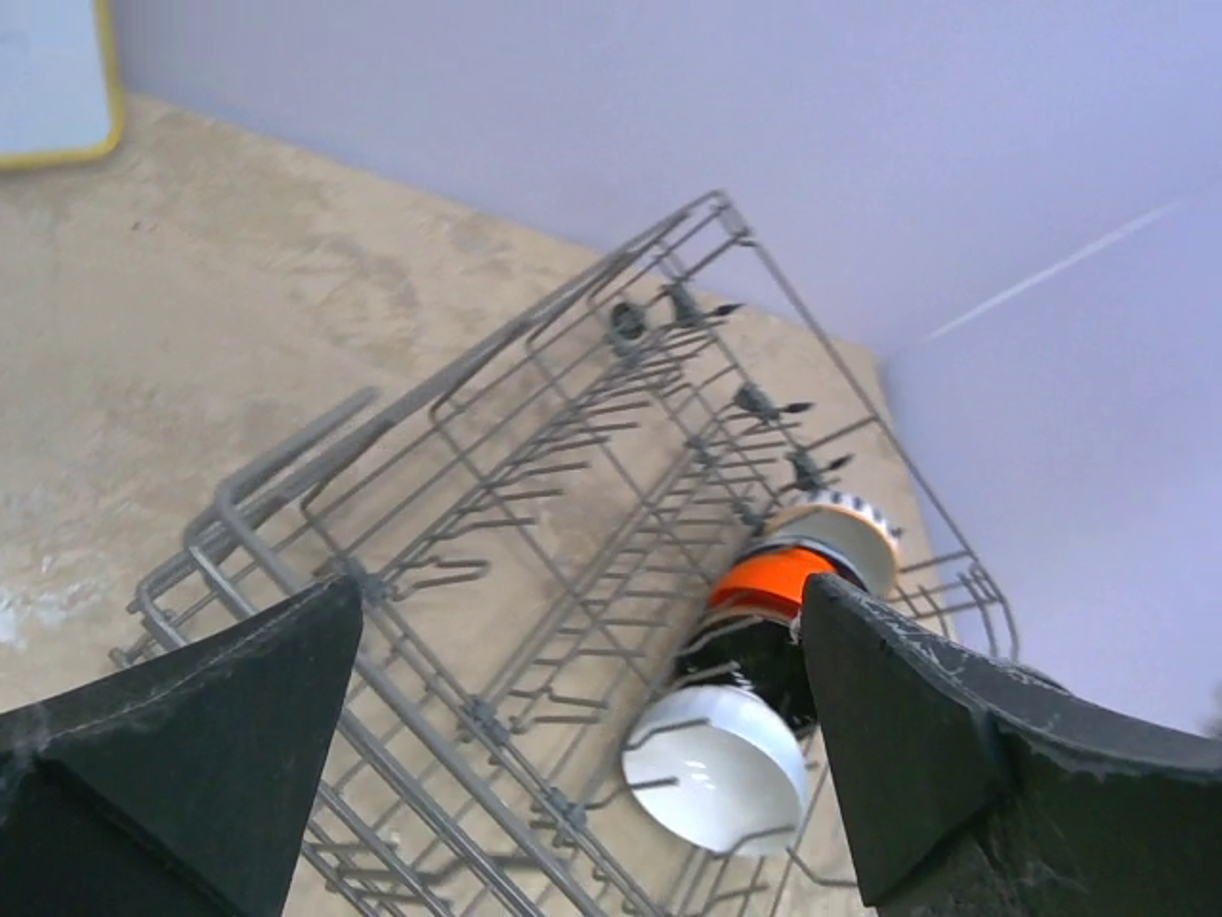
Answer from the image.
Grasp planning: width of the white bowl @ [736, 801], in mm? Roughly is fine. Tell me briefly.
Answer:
Somewhere near 120 millimetres.
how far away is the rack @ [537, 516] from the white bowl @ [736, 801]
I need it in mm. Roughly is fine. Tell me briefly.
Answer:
That's roughly 238 millimetres.
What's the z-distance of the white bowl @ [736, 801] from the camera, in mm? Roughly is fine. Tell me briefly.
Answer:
Close to 473 millimetres.
